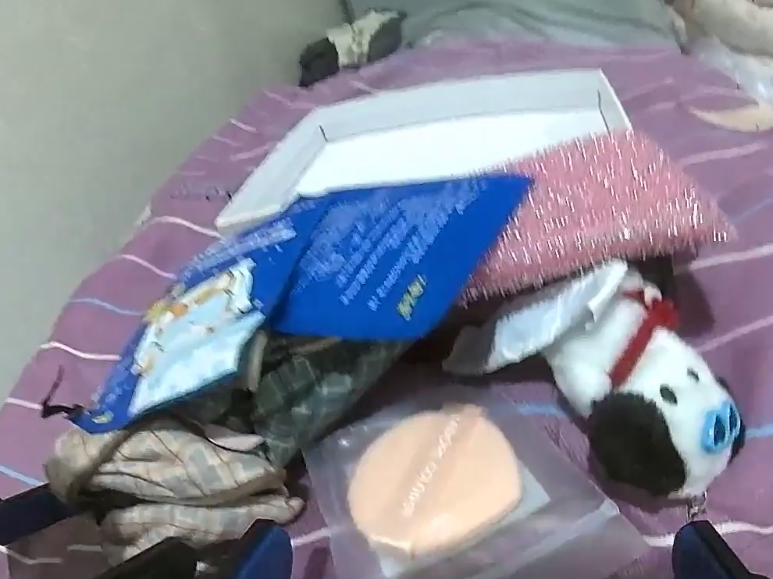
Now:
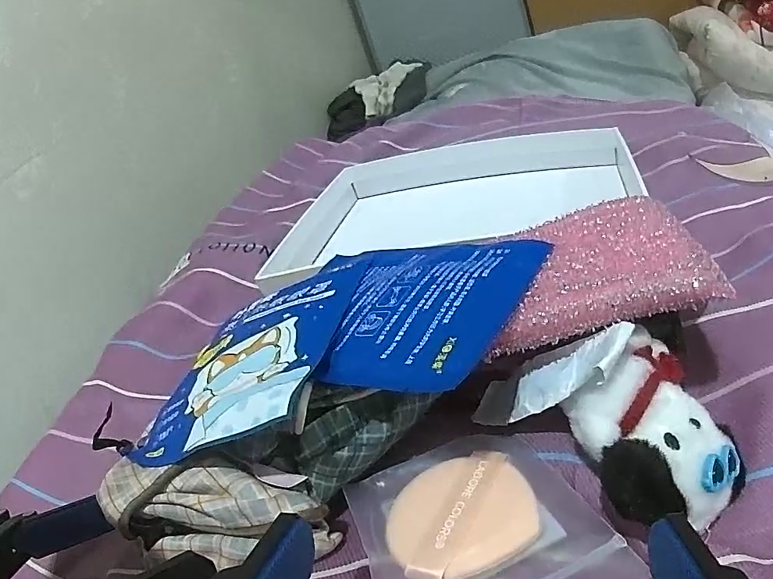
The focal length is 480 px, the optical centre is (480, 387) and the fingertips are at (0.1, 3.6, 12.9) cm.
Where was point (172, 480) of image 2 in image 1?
[120, 447]
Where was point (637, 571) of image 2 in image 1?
[631, 542]
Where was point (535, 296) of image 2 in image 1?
[515, 232]
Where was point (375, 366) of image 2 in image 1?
[336, 312]
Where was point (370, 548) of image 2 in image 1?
[331, 517]
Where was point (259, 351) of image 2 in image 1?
[210, 299]
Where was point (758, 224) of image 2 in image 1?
[751, 171]
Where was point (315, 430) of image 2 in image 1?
[269, 385]
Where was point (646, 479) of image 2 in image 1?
[642, 440]
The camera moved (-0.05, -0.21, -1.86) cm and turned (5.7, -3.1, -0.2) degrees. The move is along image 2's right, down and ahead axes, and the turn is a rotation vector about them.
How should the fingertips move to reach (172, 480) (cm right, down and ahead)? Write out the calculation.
In image 1: (120, 447)
Lens distortion: too large to triangulate
Estimated depth ≈ 15.1 cm
Right of the camera ≈ -11.6 cm
Down from the camera ≈ 3.5 cm
From the fingertips = (right, down, depth) − fingertips = (-11.6, 3.5, 15.1) − (0.1, 3.6, 12.9) = (-11.7, -0.1, 2.2) cm
Between the fingers? no
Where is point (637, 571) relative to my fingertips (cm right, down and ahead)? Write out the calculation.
In image 1: (631, 542)
Lens distortion: too large to triangulate
Estimated depth ≈ 12.7 cm
Right of the camera ≈ 4.6 cm
Down from the camera ≈ 5.4 cm
From the fingertips = (right, down, depth) − fingertips = (4.6, 5.4, 12.7) − (0.1, 3.6, 12.9) = (4.5, 1.8, -0.2) cm
Between the fingers? maybe
